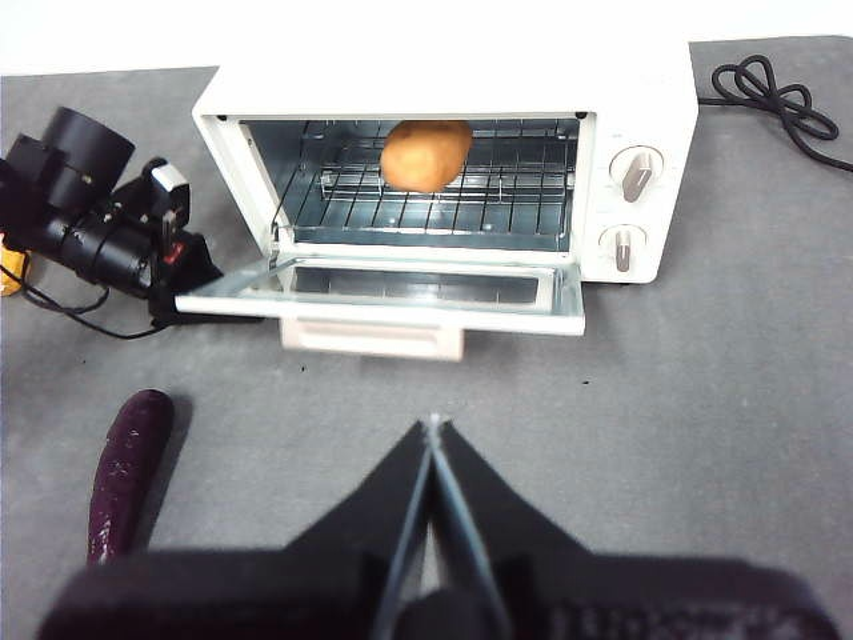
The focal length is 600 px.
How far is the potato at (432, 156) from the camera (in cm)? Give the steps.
Real size ≈ 7.0 cm
Endpoints: (380, 156), (467, 156)
Size in the image = 467 - 380 = 87 px
Depth = focal length * real size / size in the image = 600 * 7.0 / 87 = 48.3 cm
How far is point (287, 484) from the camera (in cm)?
47.7
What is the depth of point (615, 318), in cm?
54.5
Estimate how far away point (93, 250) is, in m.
0.448
